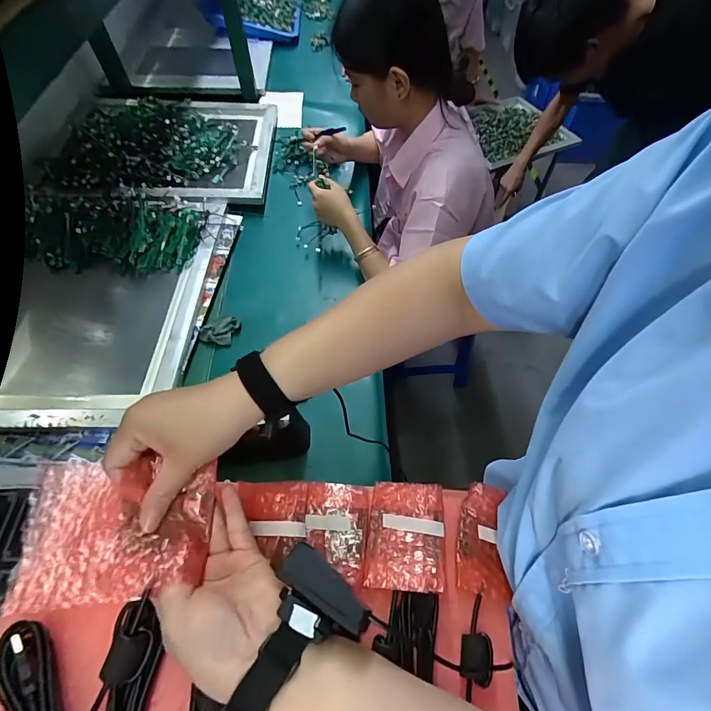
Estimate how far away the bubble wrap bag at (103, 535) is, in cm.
29.8
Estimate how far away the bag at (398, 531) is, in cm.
37.0
